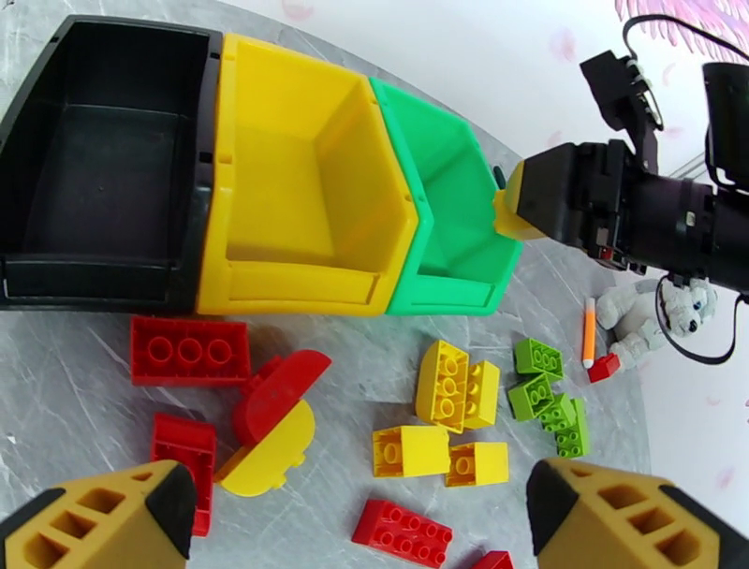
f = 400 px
In a horizontally flipped print of this photo, which half, right or left, should you tell a friend to check for the black container at (108,123)? right
If this photo were printed and then turned round through a full circle, which side would the black container at (108,123) be on, right or left? left
